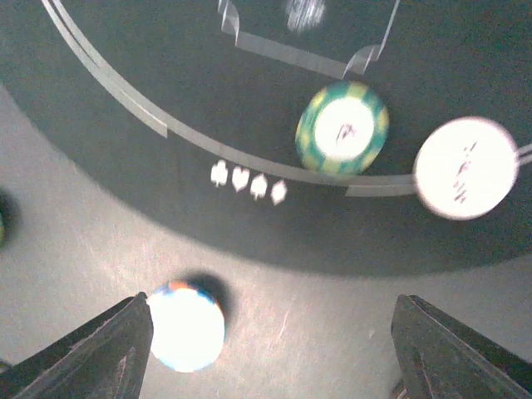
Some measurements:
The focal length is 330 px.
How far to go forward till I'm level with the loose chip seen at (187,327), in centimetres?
4.5 cm
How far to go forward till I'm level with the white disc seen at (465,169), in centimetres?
8.1 cm
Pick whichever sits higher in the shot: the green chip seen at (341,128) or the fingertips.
the green chip seen at (341,128)
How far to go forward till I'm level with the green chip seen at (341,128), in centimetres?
8.0 cm
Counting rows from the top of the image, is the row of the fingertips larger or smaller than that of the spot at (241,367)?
smaller
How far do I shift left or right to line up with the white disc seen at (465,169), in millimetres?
right 96 mm
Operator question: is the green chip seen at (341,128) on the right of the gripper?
yep
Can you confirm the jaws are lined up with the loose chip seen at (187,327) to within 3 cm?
nope
